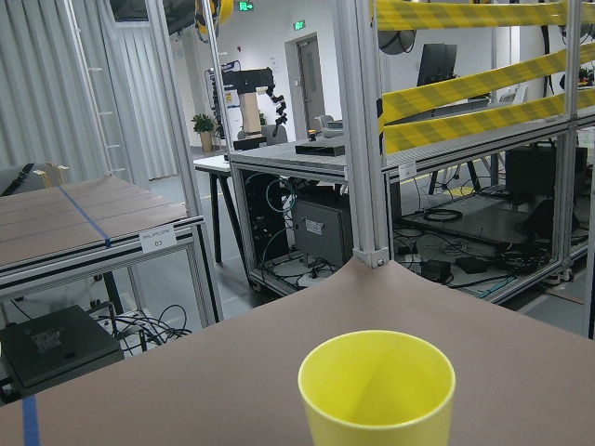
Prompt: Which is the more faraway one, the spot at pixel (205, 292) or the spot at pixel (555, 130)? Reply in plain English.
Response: The spot at pixel (555, 130), by depth.

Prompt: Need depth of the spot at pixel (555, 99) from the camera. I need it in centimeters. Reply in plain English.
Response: It's 199.9 cm away.

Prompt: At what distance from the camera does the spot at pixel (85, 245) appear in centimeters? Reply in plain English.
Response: Around 95.9 cm.

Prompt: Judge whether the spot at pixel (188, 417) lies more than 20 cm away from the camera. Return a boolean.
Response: True

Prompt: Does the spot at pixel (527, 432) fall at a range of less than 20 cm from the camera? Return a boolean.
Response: False

